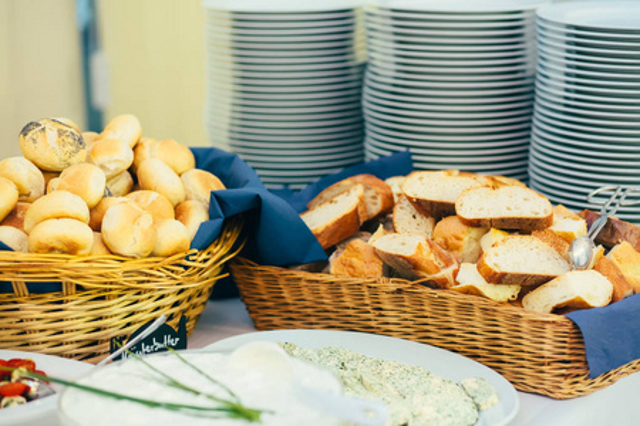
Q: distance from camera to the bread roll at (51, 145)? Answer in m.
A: 1.183 metres
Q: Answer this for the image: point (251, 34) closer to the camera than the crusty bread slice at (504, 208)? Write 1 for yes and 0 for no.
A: 0
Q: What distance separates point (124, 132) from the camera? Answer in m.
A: 1.276 metres
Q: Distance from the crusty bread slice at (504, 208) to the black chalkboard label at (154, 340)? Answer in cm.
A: 39.7 centimetres
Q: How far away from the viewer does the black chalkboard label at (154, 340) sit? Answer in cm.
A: 110.6 centimetres
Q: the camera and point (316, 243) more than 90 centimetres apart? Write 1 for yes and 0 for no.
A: 1
